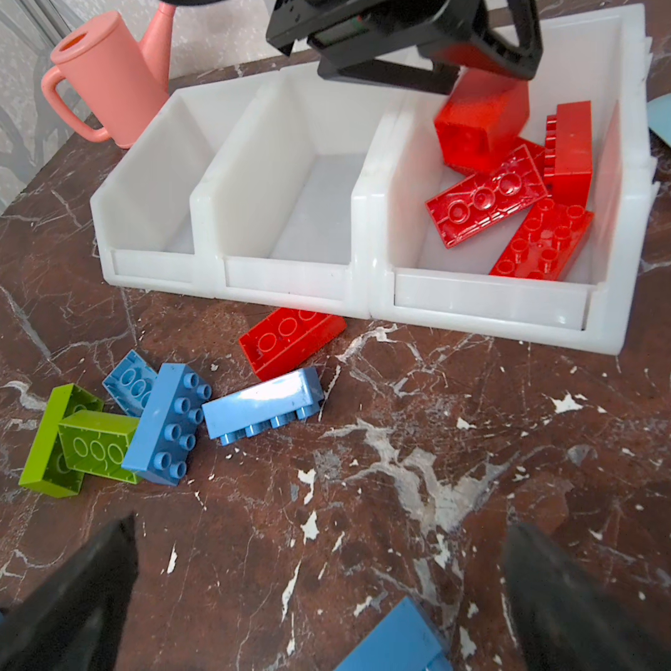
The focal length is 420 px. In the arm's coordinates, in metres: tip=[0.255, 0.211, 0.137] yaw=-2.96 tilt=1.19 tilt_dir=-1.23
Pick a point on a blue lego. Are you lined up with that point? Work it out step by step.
Blue lego: at (399, 643)
Spot straight below the gripper: (400, 597)
Gap right in the image ≈ -0.002 m
Gap up in the image ≈ -0.013 m
Image right, in the arm's axes = (cos(yaw), sin(yaw)) = (cos(-2.96), sin(-2.96)) = (-0.984, -0.181)
Image up, in the arm's axes = (-sin(yaw), cos(yaw)) = (0.181, -0.984)
Move = gap right × image right + gap up × image up = -0.002 × (-0.984, -0.181) + (-0.013) × (0.181, -0.984) = (0.000, 0.013) m
Goal = tip + move = (0.255, 0.211) + (0.000, 0.013) = (0.255, 0.224) m
Length of the move = √(0.000² + 0.013²) = 0.013 m
Lined up (within 0.02 m)? 0.013 < 0.02, so yes
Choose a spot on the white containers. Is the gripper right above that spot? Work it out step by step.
White containers: at (286, 283)
Spot straight below the gripper: (400, 597)
Gap right in the image ≈ -0.048 m
Gap up in the image ≈ 0.159 m
Image right, in the arm's axes = (cos(yaw), sin(yaw)) = (cos(-2.96), sin(-2.96)) = (-0.984, -0.181)
Image up, in the arm's axes = (-sin(yaw), cos(yaw)) = (0.181, -0.984)
Move = gap right × image right + gap up × image up = -0.048 × (-0.984, -0.181) + 0.159 × (0.181, -0.984) = (0.076, -0.148) m
Goal = tip + move = (0.255, 0.211) + (0.076, -0.148) = (0.331, 0.063) m
Length of the move = √(0.076² + (-0.148)²) = 0.166 m
Lined up (within 0.02 m)? 0.166 ≥ 0.02, so no
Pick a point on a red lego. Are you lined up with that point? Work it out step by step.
Red lego: at (483, 116)
Spot straight below the gripper: (400, 597)
Gap right in the image ≈ 0.088 m
Gap up in the image ≈ 0.212 m
Image right, in the arm's axes = (cos(yaw), sin(yaw)) = (cos(-2.96), sin(-2.96)) = (-0.984, -0.181)
Image up, in the arm's axes = (-sin(yaw), cos(yaw)) = (0.181, -0.984)
Move = gap right × image right + gap up × image up = 0.088 × (-0.984, -0.181) + 0.212 × (0.181, -0.984) = (-0.048, -0.225) m
Goal = tip + move = (0.255, 0.211) + (-0.048, -0.225) = (0.207, -0.014) m
Length of the move = √((-0.048)² + (-0.225)²) = 0.230 m
Lined up (within 0.02 m)? 0.230 ≥ 0.02, so no
